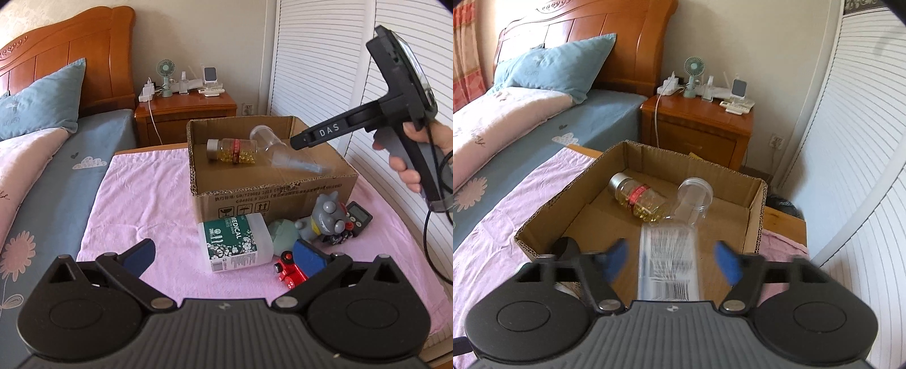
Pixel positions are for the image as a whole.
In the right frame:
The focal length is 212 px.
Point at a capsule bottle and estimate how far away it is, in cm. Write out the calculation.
Pixel: (637, 198)
Edge pixels: (631, 212), (646, 184)
Span in the image = sqrt((646 - 631)^2 + (212 - 184)^2) = 32 px
True span ≈ 4.4 cm
Depth = focal length * true span / span in the image = 212 * 4.4 / 32 = 29.2 cm
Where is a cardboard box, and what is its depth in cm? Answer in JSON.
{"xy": [757, 215], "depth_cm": 26.8}
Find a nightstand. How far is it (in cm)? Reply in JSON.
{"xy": [699, 127], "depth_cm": 82.0}
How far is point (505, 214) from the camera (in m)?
0.296
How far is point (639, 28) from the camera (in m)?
0.802
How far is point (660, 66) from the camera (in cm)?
95.1
